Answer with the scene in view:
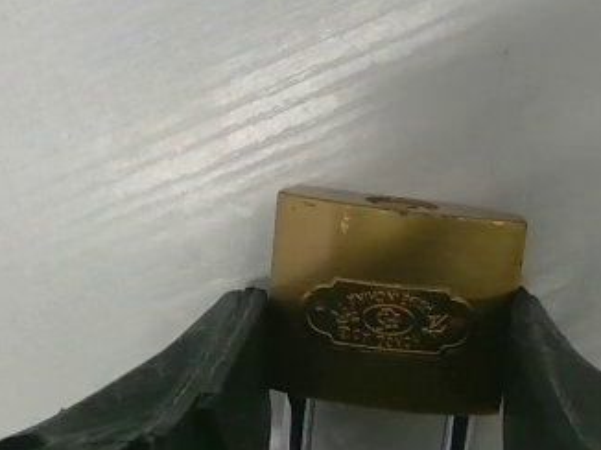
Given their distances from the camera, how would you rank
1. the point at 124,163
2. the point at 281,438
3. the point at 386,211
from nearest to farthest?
the point at 281,438, the point at 386,211, the point at 124,163

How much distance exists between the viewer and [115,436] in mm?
83

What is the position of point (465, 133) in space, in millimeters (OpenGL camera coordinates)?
(34, 19, -144)

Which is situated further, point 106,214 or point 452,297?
point 106,214

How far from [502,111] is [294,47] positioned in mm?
44

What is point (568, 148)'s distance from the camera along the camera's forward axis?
141 millimetres

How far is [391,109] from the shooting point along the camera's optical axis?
146 mm

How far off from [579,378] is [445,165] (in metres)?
0.06

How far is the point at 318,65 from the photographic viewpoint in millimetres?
147

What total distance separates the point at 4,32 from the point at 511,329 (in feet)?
0.38

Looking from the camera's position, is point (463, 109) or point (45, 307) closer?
point (463, 109)

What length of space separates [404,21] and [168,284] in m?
0.07

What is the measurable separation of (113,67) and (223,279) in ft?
0.16

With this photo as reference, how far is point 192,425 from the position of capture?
0.302 feet

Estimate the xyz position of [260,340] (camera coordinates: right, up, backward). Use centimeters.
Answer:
(-0.7, -2.1, -13.3)

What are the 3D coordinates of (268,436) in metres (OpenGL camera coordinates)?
(-0.003, -0.022, -0.077)

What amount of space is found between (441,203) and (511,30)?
37mm

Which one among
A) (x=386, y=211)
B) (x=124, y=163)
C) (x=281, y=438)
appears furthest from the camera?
(x=124, y=163)

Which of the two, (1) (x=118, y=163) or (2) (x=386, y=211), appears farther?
(1) (x=118, y=163)

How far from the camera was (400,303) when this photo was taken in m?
0.13

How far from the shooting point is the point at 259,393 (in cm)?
12.6

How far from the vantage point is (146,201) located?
0.516ft

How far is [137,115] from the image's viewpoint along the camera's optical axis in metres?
0.15
